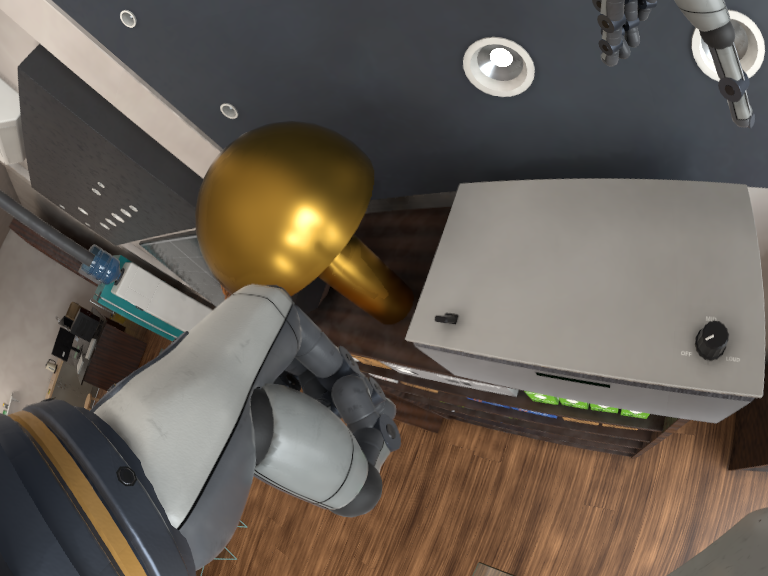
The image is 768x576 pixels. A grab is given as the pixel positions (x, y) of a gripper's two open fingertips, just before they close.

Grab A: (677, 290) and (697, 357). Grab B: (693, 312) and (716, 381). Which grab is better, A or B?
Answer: B

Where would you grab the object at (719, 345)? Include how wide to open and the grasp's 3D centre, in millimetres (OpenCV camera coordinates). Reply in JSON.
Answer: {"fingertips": [[691, 328], [729, 358]], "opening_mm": 54, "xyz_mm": [322, 54, 263]}

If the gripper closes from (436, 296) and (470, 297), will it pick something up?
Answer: No

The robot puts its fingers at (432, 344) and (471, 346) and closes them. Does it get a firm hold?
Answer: No

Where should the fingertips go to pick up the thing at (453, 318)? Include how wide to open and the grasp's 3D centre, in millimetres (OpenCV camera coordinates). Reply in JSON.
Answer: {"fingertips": [[427, 321], [472, 319]], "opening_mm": 62, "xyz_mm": [81, 40, 454]}

